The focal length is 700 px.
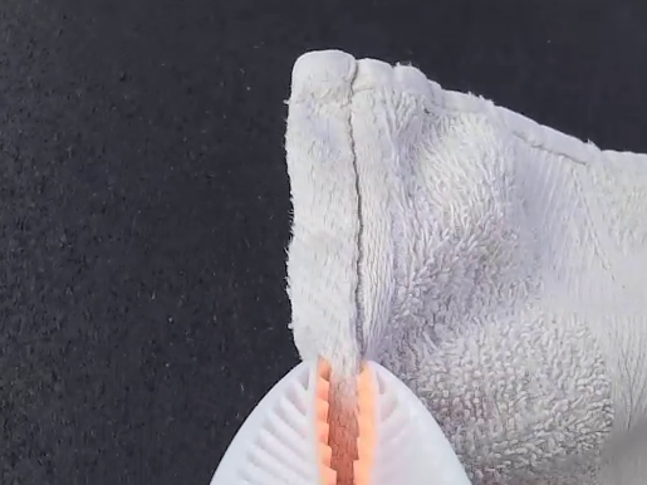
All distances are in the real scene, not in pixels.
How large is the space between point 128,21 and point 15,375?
0.134m

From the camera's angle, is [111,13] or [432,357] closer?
[432,357]

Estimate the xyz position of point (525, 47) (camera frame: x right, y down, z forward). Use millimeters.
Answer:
(76, -75, 246)

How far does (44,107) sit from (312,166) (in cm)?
13.4

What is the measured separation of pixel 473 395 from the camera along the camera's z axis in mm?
142

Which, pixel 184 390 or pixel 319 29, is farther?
pixel 319 29

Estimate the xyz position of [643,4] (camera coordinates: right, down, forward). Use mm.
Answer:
(141, -107, 260)

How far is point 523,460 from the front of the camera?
0.143 m

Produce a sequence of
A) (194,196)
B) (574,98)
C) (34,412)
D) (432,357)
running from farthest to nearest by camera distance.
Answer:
(574,98)
(194,196)
(34,412)
(432,357)

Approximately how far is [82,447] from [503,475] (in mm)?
125

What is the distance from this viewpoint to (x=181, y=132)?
22.6 cm

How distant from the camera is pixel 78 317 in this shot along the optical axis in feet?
0.671

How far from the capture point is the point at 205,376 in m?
0.201

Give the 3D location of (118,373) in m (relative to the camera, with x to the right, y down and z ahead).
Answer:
(-0.063, 0.040, 0.200)

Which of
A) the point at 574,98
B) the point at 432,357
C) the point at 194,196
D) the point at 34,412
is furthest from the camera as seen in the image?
the point at 574,98

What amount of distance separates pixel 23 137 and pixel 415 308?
16.0cm

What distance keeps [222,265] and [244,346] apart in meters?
0.026

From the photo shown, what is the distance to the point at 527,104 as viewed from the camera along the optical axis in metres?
0.237

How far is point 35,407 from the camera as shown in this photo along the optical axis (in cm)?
19.4

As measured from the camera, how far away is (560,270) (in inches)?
6.13

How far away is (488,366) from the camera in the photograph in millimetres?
144

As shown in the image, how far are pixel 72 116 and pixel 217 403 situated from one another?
112 millimetres

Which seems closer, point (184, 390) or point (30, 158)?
point (184, 390)
